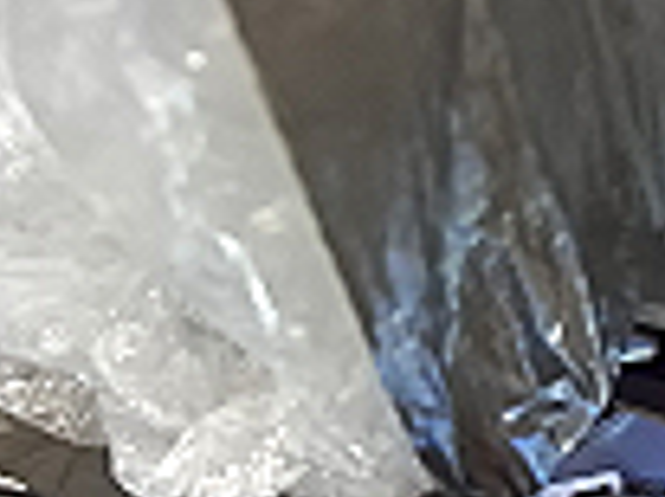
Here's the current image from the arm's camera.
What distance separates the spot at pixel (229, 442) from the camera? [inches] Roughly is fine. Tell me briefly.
I'd say 6 inches.
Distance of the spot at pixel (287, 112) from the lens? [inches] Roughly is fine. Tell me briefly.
Roughly 3 inches from the viewpoint.
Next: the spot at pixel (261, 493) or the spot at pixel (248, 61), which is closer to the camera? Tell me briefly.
The spot at pixel (248, 61) is closer.
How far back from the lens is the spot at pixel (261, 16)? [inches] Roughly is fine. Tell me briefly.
3 inches, roughly.
